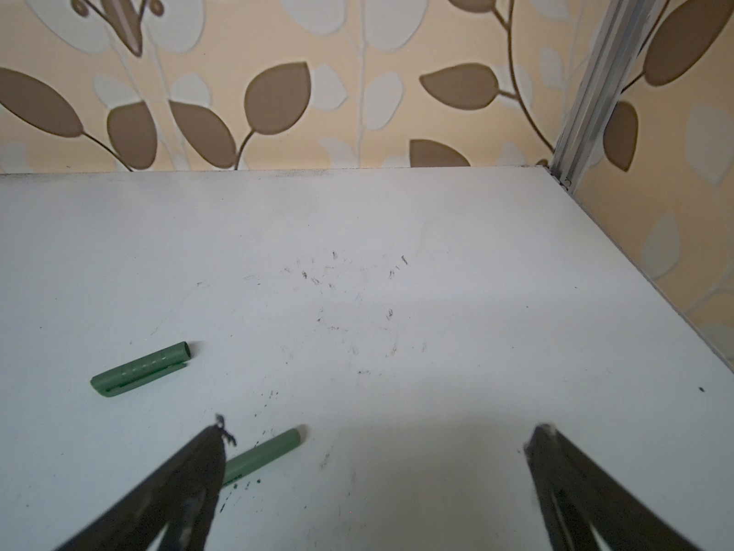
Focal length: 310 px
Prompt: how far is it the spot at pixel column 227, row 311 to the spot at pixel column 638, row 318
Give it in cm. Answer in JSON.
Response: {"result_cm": 34.4}

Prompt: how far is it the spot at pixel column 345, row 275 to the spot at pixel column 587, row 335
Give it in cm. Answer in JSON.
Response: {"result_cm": 20.6}

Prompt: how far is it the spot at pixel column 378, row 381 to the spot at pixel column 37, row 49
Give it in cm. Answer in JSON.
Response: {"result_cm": 56.5}

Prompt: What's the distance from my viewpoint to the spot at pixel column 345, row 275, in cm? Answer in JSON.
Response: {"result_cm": 29.6}

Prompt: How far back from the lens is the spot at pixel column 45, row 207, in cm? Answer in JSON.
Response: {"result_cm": 39.5}

